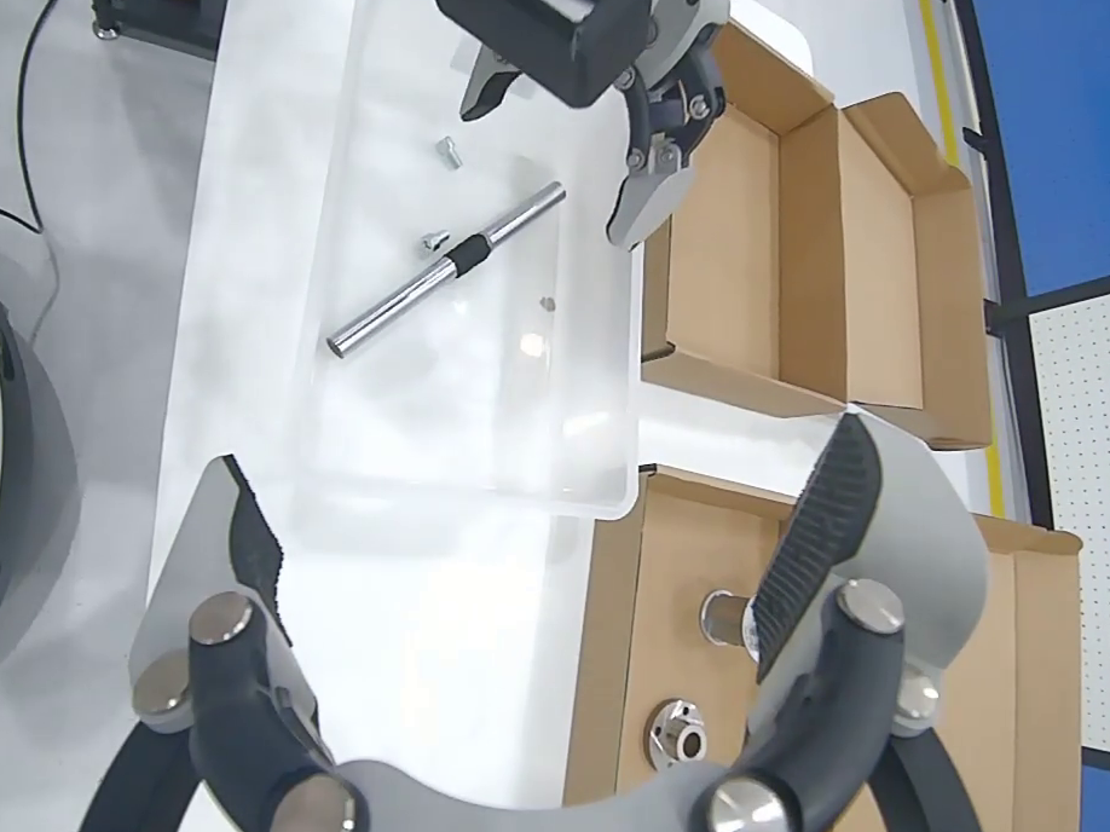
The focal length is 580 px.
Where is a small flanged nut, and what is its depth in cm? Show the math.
Location: (674, 737)
Edges: (646, 740), (703, 725)
Span in pixels = √((703 - 646)² + (740 - 725)²) = 59 px
Real span ≈ 4.1 cm
Distance = focal length · real span / span in pixels = 580 · 4.1 / 59 = 40.3 cm
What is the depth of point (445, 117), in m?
0.416
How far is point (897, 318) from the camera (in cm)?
60.9
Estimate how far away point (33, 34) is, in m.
0.826
